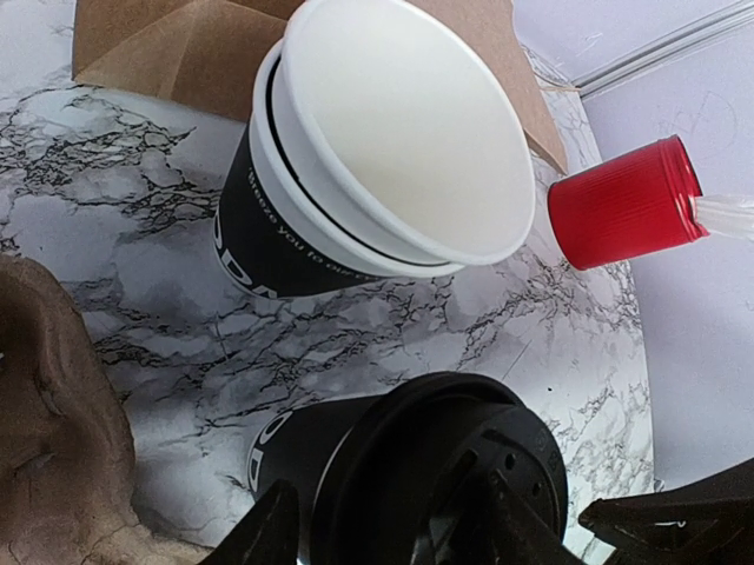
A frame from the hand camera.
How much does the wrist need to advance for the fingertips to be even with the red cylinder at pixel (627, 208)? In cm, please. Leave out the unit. 26.4
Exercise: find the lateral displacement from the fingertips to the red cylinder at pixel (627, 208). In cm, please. 22.8 right
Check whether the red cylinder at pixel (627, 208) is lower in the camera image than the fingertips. no
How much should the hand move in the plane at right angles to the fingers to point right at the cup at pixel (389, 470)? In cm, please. 0.0 right, 1.3 up
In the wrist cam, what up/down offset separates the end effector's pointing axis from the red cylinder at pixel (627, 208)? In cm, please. 2.3 up
